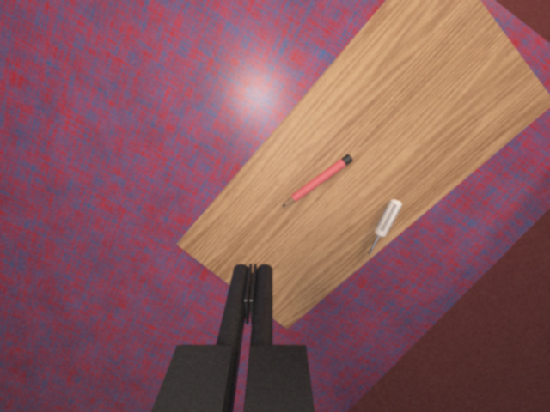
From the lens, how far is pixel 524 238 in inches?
45.51

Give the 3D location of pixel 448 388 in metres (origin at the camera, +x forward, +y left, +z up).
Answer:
(1.460, -1.122, -1.183)

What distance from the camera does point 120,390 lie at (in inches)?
18.26

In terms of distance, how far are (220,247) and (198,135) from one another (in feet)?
0.569

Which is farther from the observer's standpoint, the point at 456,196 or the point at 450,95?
the point at 456,196

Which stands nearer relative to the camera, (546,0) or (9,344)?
(9,344)

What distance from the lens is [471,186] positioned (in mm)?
324

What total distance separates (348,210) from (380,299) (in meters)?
0.172

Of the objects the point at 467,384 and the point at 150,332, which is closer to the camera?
the point at 150,332

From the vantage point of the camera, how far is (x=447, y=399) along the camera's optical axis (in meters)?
1.487

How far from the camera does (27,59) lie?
296 mm

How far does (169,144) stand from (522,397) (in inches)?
97.63

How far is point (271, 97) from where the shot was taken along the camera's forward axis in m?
0.299

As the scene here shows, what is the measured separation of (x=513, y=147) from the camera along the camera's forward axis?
12.08 inches

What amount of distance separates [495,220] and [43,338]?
81.3 centimetres

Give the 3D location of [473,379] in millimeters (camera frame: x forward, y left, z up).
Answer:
(1432, -1265, -1106)

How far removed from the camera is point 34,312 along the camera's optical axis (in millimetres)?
414
